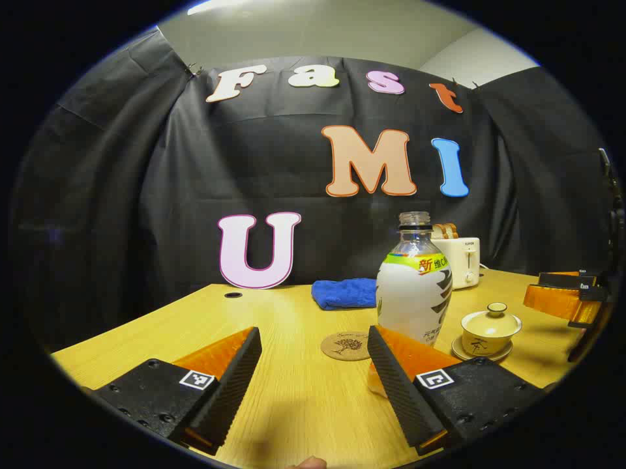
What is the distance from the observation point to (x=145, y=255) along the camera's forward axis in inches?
26.49

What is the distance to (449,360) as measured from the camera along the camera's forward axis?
0.221 ft

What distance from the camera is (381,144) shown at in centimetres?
68.9

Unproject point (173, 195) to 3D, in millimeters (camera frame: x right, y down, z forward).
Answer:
(-547, -177, 676)

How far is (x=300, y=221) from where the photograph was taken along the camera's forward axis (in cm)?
69.4

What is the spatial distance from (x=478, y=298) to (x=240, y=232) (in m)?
0.754

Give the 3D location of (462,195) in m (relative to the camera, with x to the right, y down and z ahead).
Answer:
(0.620, -0.189, 0.695)

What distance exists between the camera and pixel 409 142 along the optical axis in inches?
27.24

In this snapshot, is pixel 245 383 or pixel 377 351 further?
pixel 377 351

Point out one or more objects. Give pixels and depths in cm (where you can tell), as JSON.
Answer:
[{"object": "uncapped water bottle", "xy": [415, 293]}, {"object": "round coaster", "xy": [345, 344], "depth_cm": 26.6}]

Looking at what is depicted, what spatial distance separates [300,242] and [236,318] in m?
0.371

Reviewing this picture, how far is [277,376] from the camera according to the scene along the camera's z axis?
0.633ft

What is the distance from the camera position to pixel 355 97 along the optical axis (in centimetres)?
68.7

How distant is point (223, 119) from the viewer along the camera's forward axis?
682 mm

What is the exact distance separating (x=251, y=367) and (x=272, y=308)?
39.6cm

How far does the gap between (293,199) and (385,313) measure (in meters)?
0.599

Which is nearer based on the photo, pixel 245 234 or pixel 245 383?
pixel 245 383

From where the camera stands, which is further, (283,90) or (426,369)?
(283,90)
